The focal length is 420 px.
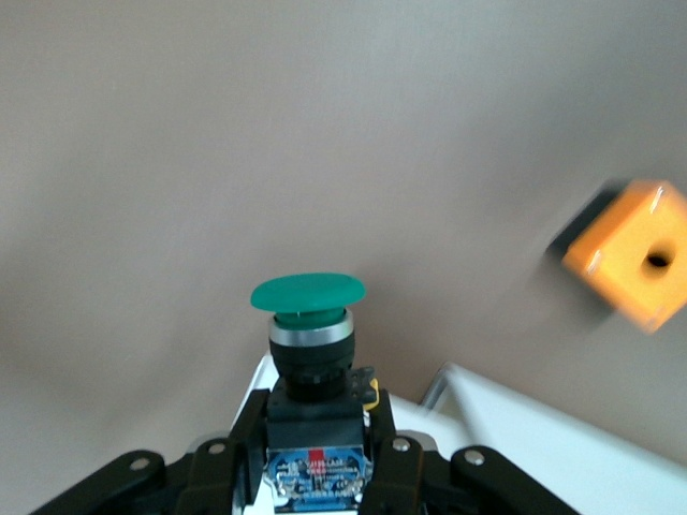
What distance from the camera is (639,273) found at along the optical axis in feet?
0.96

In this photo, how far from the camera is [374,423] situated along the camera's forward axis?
5.18 inches

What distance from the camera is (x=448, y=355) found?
381 mm

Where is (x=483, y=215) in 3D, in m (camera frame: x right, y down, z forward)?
(0.115, -0.037, 0.349)

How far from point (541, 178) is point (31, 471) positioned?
568mm

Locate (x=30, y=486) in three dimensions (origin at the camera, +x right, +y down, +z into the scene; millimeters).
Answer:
(-327, 236, 428)

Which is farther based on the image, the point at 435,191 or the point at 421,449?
the point at 435,191

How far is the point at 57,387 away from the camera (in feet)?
1.31

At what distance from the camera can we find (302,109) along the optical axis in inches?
13.10

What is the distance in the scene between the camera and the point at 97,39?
32.4 centimetres

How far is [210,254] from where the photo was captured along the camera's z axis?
0.36 m

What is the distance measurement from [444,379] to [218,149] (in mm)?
286

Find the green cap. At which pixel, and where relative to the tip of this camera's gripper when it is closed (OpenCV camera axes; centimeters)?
(308, 293), offset (-0.1, -4.9, -3.2)

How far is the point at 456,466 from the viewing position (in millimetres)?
106

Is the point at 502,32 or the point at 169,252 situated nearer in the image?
the point at 502,32

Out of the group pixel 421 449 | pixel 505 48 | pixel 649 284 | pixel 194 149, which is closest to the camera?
pixel 421 449

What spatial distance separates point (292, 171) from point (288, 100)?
56mm

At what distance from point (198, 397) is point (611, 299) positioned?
1.272ft
